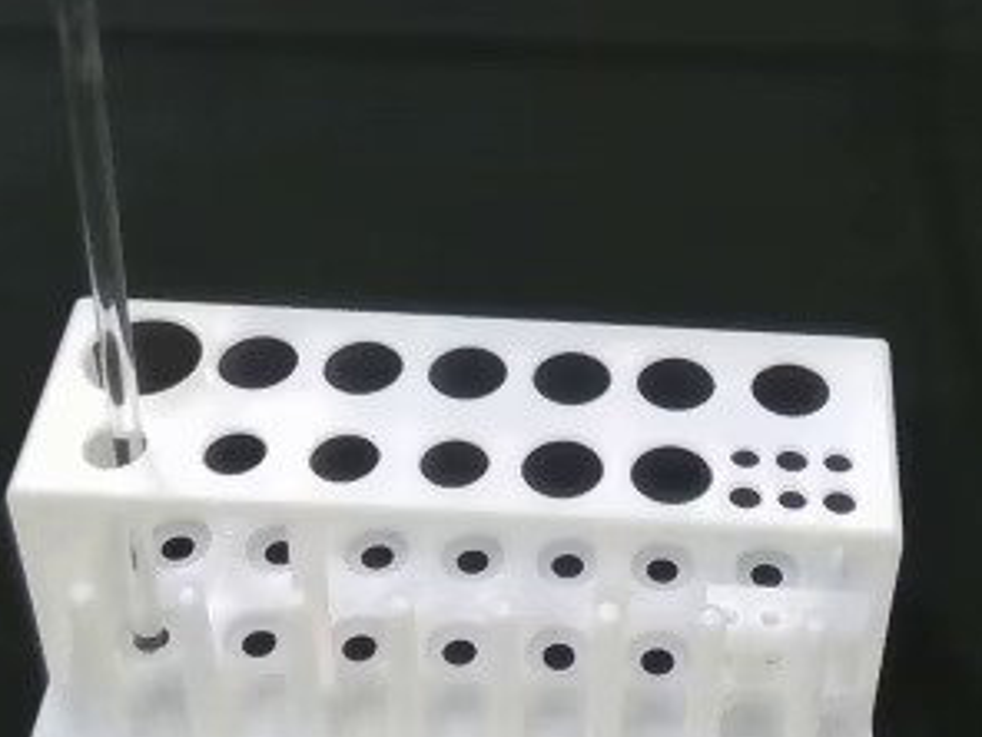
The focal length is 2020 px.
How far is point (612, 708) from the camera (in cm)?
54.0
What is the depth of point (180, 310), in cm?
56.4
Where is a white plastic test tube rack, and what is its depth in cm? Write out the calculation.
Pixel: (489, 566)
Opposite edges: (22, 546), (894, 582)
Size in pixels = sqrt((894 - 22)**2 + (582 - 546)**2) = 873 px
Physical size ~ 22.6 cm
Depth = focal length * physical size / size in pixels = 2020 * 22.6 / 873 = 52.3 cm
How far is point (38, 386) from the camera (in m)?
0.655
